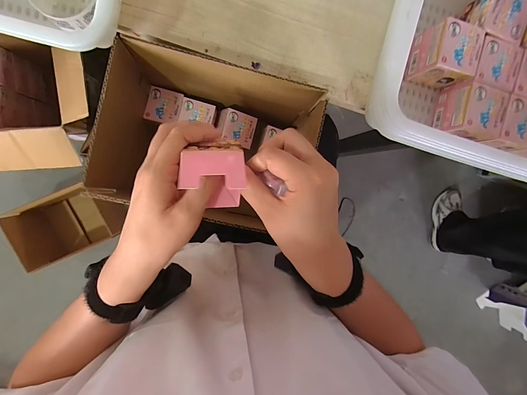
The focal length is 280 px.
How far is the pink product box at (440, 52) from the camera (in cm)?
37.7
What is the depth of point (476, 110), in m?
0.360
